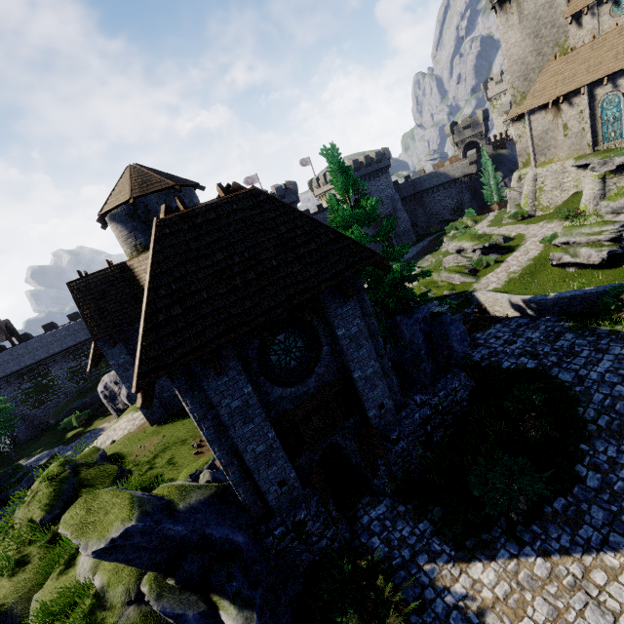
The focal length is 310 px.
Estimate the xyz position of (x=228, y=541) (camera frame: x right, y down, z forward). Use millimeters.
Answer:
(-2100, 5784, 7859)

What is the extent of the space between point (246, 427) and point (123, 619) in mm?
5043

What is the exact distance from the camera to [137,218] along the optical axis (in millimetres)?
17297

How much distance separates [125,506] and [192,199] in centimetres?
1658

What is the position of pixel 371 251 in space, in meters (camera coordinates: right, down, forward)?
(1.76, -1.78, 9.13)

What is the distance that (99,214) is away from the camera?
1733 cm

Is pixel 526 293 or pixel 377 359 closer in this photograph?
pixel 377 359

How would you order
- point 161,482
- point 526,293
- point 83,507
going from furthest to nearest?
point 526,293 → point 161,482 → point 83,507

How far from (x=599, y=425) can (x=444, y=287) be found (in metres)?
17.8

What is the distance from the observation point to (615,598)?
6.94 meters

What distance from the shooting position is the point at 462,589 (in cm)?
777

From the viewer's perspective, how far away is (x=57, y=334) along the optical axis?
3828 centimetres

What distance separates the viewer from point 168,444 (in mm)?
15445

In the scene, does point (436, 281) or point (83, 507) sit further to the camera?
point (436, 281)

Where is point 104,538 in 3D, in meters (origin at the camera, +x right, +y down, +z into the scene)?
(-4.64, 5.07, 6.98)

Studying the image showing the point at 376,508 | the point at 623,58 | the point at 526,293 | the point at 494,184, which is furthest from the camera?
the point at 494,184

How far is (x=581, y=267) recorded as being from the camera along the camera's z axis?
2039cm

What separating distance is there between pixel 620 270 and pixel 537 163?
1975cm

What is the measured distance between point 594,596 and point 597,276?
18464 millimetres

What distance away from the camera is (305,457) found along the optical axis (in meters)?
9.37

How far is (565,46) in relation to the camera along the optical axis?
95.6 feet

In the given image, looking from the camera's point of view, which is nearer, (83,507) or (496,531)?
(83,507)

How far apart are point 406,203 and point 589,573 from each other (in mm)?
60991
